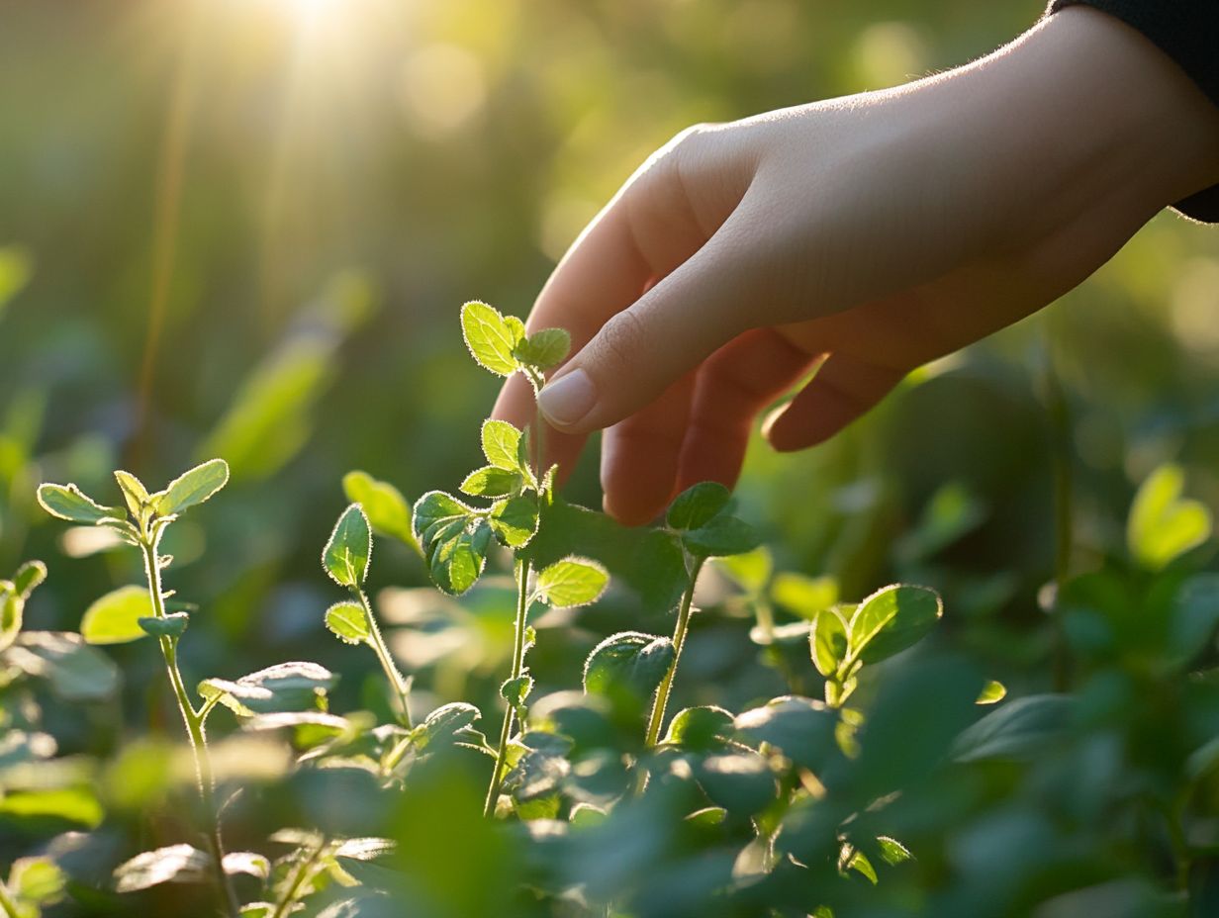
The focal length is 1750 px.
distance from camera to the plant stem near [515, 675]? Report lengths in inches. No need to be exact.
It's about 18 inches away.
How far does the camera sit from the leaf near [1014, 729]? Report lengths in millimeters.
I'd estimate 389 millimeters.
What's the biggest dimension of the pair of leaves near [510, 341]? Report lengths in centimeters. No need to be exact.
Probably 3 centimeters.
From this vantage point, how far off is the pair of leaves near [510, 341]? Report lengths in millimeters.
I'd estimate 469 millimeters.
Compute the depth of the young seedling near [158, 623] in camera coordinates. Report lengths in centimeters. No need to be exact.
Approximately 43 centimeters.
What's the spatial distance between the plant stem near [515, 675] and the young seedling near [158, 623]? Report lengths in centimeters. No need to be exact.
Roughly 9 centimeters.
